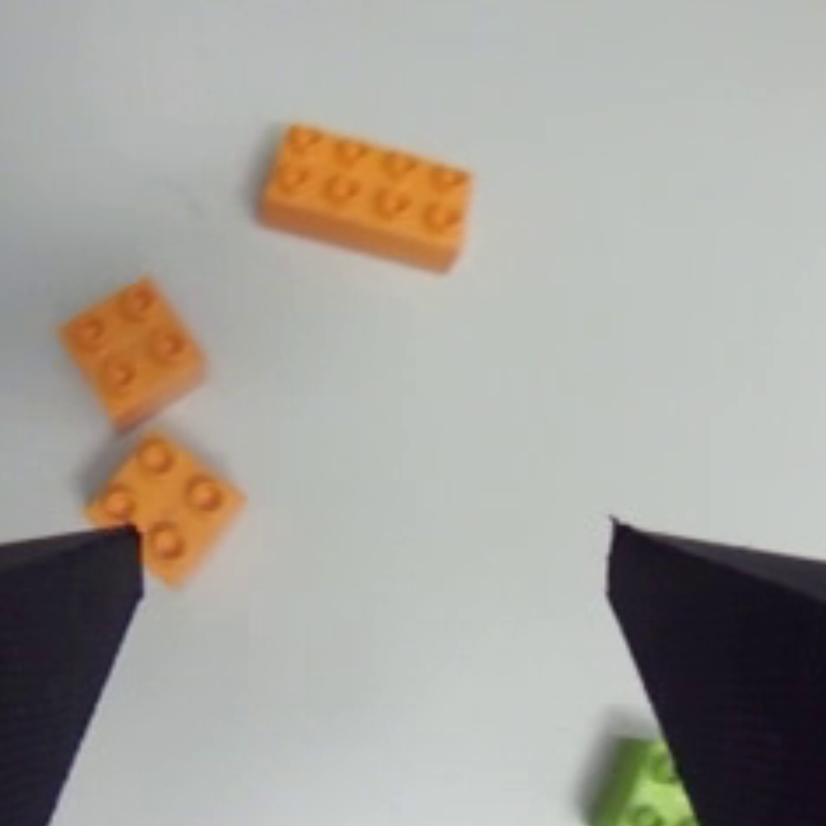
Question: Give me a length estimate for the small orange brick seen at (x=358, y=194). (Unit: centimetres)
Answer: 6.2cm

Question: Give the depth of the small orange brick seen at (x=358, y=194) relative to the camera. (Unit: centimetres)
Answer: 24.4cm

